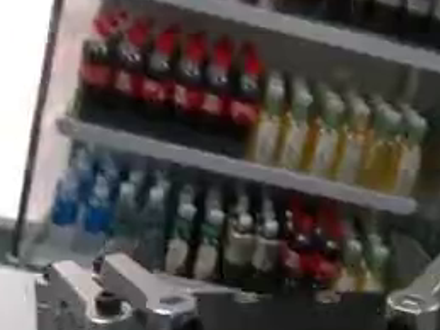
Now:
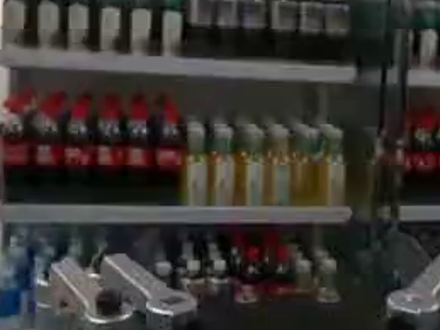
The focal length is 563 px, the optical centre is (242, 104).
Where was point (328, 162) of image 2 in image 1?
[404, 150]
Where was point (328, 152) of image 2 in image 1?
[406, 140]
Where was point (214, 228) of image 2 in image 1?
[273, 190]
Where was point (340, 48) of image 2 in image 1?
out of view
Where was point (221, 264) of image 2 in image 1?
[273, 226]
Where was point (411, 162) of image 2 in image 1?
out of view
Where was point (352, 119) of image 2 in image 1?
out of view
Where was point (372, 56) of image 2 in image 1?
out of view
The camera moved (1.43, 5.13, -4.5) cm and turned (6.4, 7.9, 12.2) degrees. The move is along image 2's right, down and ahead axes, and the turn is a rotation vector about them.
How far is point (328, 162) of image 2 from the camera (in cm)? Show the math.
Same point in image 1: (404, 150)
Lens distortion: small
Without the rotation = (404, 150) rotated by (-6.4, -7.9, -12.2) degrees = (337, 185)
Shift in y = 185 - 162 = 23 px
Pixels from centre = 185 - 104 = 81 px
Depth = (focal length * move down - pixels from centre * move ahead) / shift = (563 * 5.13 - 81 * (-4.5)) / 23 = (2888.19 - (-364.5)) / 23 = 3252.69 / 23 = 141.4 cm
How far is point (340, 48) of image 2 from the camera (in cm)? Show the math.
Same point in image 1: out of view, so can't triangulate
Depth by eye ≈ 148.2 cm
